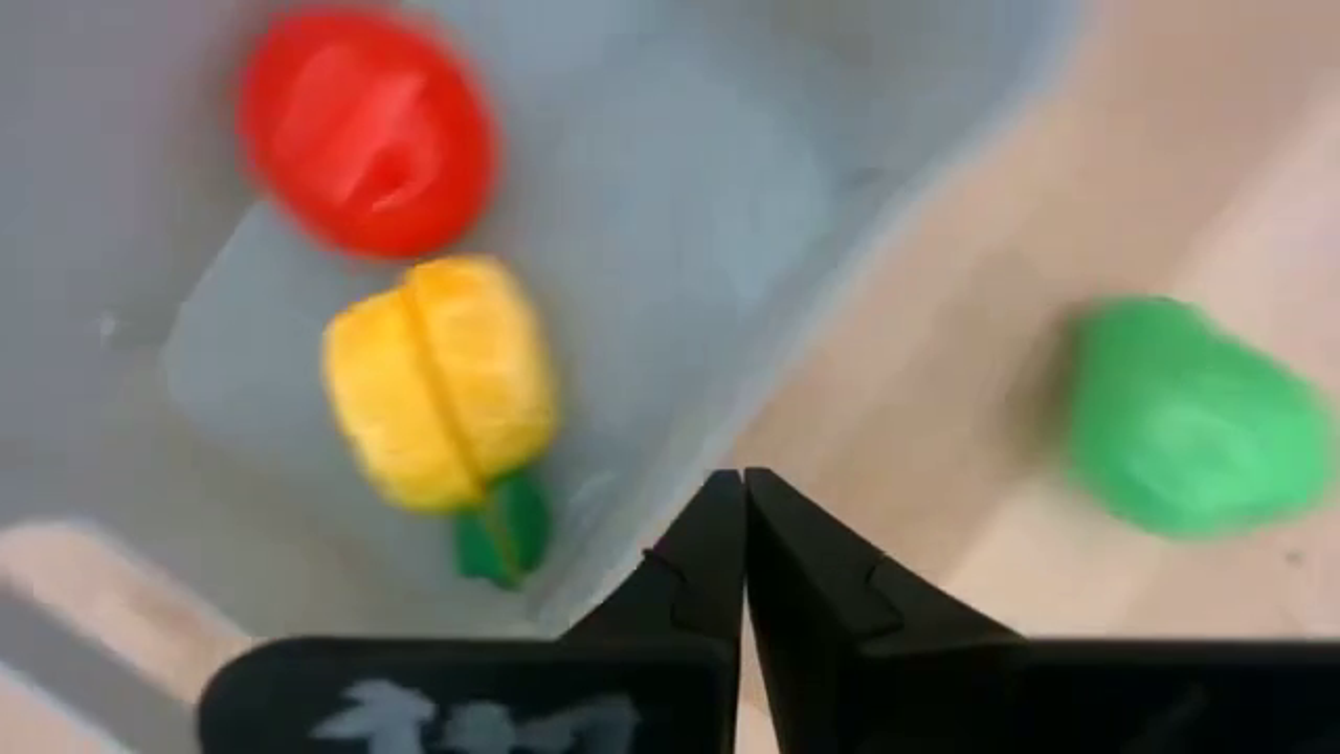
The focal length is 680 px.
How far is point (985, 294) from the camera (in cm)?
20.2
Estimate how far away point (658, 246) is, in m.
0.198
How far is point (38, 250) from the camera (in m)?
0.171
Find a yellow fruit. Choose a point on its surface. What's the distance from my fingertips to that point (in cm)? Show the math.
Where the fingertips would meet: pixel (738, 498), depth: about 10.9 cm
Yellow fruit: pixel (434, 363), depth: about 16.0 cm
Ahead = object depth - fingertip depth = 16.0 - 10.9 = 5.1 cm
Right of the fingertips: about -6.7 cm
Down from the fingertips: about -2.3 cm
Straight-line distance = sqrt(ahead^2 + right^2 + down^2) = sqrt(5.1^2 + (-6.7)^2 + (-2.3)^2) = 8.7 cm
